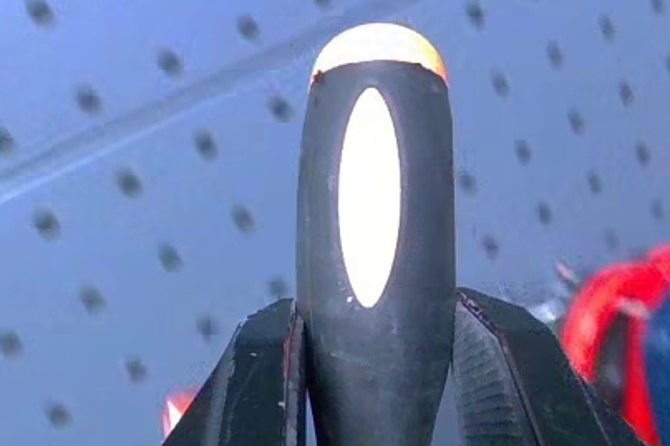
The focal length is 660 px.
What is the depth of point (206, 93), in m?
0.18
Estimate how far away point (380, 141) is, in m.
0.09
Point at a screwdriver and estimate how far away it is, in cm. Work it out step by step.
Location: (377, 251)
Edges: (307, 337), (451, 337)
Size in the image = 451 - 307 = 144 px
Actual size: about 2.0 cm
Depth = focal length * actual size / size in the image = 660 * 2.0 / 144 = 9.2 cm
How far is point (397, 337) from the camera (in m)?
0.09
